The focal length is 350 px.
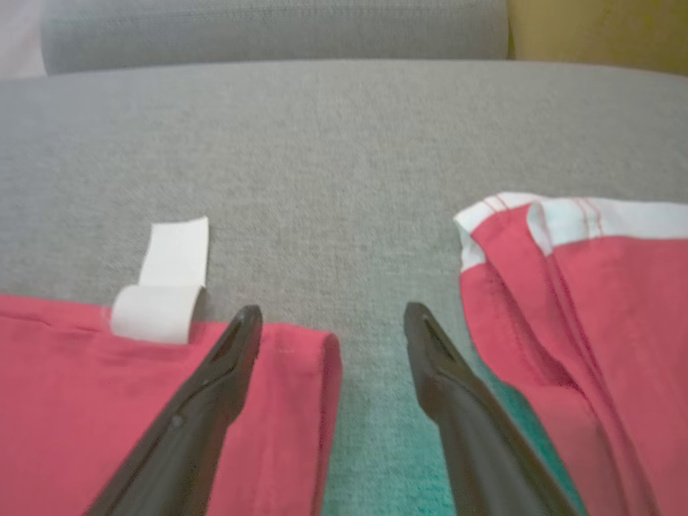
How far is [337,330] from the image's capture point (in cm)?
12.9

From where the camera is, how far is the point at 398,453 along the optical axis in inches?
4.26

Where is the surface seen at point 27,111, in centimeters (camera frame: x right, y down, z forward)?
(-19.8, -9.2, 21.2)

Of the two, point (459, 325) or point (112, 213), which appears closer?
point (459, 325)

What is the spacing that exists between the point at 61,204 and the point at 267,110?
4.69 inches

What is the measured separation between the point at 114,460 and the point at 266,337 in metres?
0.06

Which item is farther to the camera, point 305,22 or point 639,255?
point 305,22

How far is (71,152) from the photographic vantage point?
0.603 feet

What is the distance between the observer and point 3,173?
17.3 centimetres

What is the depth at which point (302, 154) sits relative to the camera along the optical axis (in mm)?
185

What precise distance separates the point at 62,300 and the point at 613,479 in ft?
0.63

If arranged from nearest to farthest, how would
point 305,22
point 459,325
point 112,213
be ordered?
point 459,325
point 112,213
point 305,22

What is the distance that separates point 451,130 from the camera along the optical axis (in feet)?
0.67

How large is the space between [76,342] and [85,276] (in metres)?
0.03

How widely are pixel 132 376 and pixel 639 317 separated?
159 mm

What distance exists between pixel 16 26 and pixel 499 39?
1473 millimetres

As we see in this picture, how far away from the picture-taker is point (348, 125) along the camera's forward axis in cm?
20.2

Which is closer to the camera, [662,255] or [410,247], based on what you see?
[662,255]

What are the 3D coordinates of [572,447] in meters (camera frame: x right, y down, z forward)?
(0.064, 0.053, 0.095)

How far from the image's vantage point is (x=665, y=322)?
10.2 cm

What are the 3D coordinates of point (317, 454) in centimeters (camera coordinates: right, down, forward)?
(-0.8, 5.9, 10.0)

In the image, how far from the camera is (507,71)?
10.12 inches

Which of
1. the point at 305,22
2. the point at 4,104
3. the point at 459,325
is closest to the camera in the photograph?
the point at 459,325
